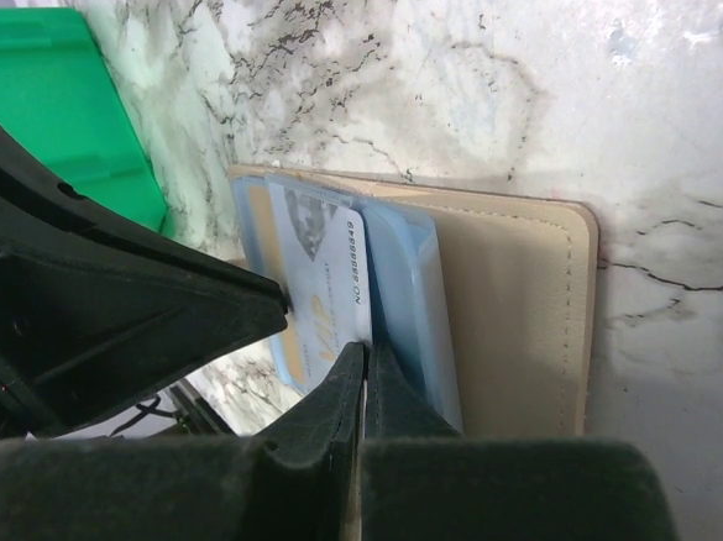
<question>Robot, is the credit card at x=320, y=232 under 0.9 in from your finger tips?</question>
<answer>No</answer>
